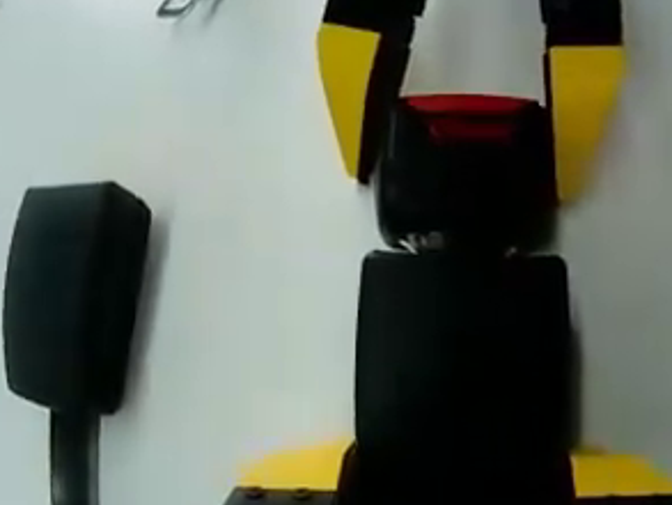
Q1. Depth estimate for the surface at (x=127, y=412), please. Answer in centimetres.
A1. The surface at (x=127, y=412) sits about 14.8 cm away.

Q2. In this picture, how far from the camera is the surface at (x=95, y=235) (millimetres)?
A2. Estimated at 140 mm.

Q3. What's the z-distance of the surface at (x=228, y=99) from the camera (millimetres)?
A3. It's 182 mm away.

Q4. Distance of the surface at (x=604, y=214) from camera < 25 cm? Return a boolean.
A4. true

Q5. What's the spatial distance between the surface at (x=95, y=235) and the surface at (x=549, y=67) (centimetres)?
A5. approx 14.2 cm

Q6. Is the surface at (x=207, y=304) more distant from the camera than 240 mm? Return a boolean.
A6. false

